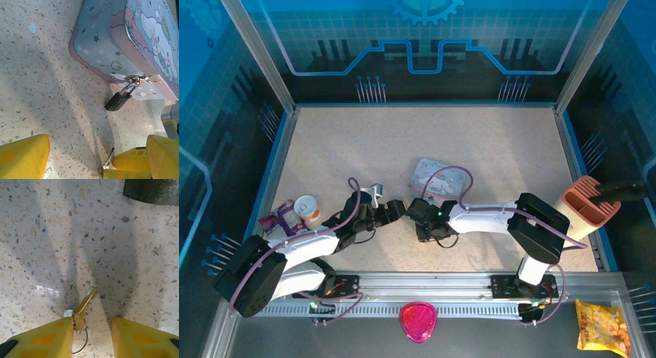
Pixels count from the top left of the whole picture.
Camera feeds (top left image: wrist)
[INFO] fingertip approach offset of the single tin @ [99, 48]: 76 mm
